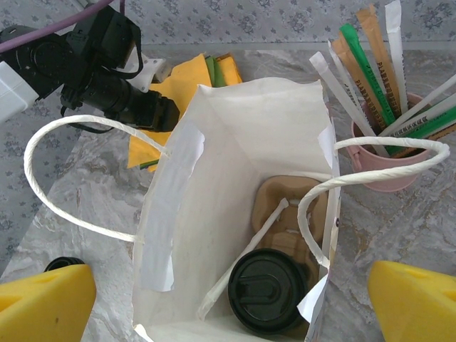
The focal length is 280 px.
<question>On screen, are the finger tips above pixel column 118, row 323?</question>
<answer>yes</answer>
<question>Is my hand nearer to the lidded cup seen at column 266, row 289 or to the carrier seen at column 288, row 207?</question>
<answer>lidded cup</answer>
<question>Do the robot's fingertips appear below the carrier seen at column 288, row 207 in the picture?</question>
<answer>yes</answer>
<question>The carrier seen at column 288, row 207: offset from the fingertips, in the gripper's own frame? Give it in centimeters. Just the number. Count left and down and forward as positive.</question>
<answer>[-9.6, 17.1, 30.9]</answer>
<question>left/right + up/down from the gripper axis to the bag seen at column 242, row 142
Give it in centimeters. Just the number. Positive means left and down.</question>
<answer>[-1.7, 4.2]</answer>
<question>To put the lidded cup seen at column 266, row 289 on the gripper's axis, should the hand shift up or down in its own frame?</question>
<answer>down</answer>
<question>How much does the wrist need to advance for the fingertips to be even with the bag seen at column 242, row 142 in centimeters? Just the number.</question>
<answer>25.7</answer>
